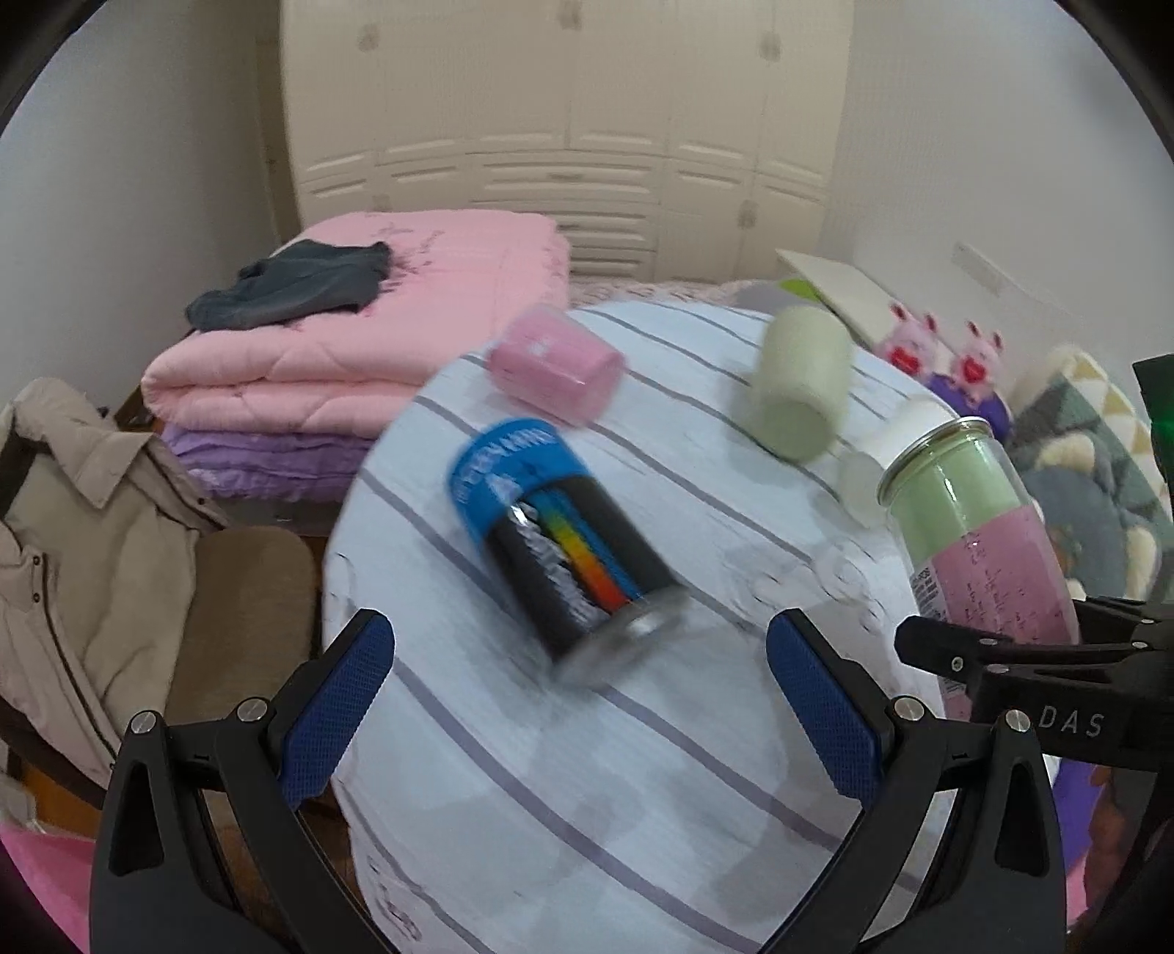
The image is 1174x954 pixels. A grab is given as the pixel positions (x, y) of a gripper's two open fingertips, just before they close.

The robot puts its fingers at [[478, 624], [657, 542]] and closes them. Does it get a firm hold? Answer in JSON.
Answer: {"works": true}

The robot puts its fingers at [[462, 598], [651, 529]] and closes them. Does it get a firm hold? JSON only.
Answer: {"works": true}

